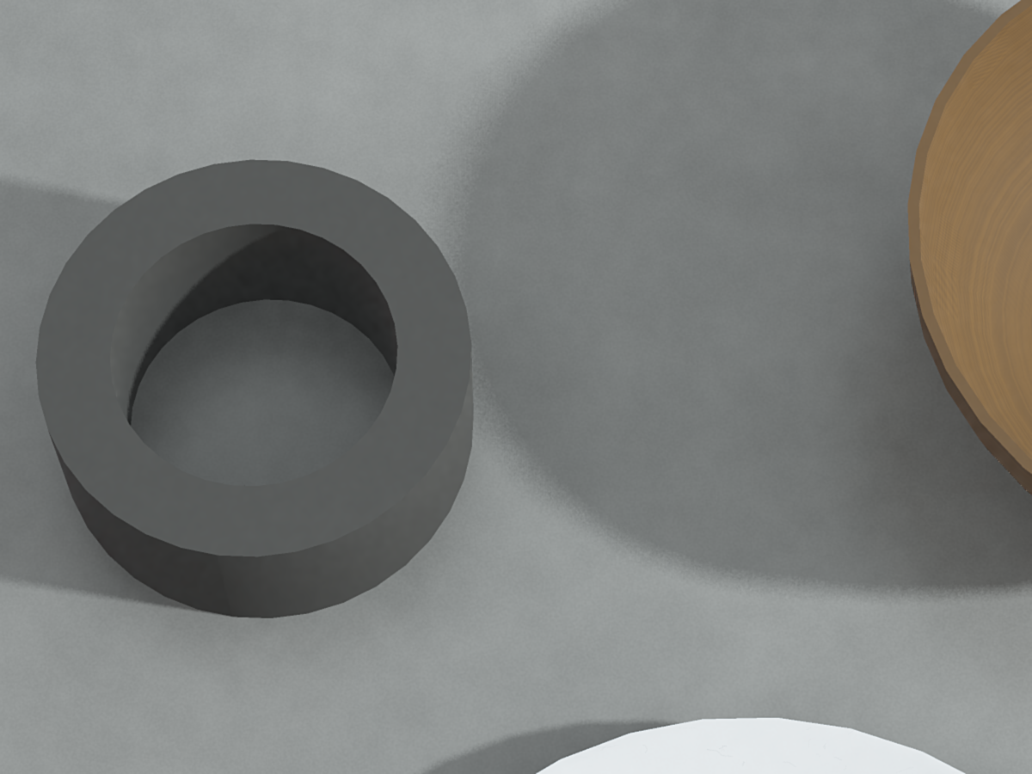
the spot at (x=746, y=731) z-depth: 804 mm
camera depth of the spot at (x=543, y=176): 889 mm
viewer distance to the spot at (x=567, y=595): 837 mm
